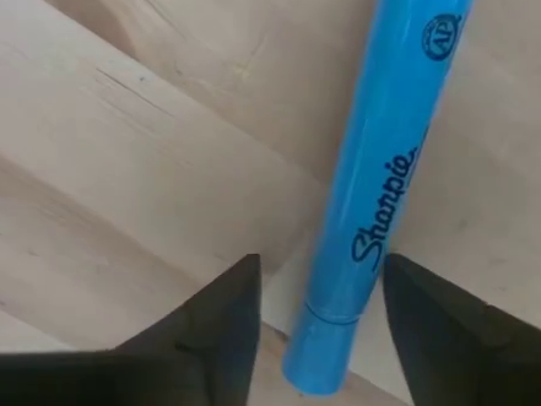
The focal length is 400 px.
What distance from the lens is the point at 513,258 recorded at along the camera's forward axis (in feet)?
0.350

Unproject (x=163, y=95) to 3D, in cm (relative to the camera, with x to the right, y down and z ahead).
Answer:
(-2.6, -2.7, 10.1)

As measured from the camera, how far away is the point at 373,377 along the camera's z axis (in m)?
0.127

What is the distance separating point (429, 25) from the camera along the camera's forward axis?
72 millimetres

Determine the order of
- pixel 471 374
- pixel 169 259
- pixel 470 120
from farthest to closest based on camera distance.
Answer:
pixel 169 259, pixel 470 120, pixel 471 374

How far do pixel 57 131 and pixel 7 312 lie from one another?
0.067m

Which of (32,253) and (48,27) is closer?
(48,27)

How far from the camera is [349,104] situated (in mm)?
96

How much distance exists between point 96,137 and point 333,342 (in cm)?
8.2

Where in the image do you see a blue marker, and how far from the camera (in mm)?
[383,190], 85 mm

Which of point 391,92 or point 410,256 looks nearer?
point 391,92

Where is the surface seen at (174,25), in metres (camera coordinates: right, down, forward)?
(-0.022, -0.042, 0.094)

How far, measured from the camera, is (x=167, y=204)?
112 millimetres

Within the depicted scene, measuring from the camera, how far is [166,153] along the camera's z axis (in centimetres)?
10.7

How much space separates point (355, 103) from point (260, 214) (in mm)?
41

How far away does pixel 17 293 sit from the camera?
13.0cm

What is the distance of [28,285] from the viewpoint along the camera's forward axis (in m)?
0.128

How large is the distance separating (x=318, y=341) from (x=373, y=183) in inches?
1.77
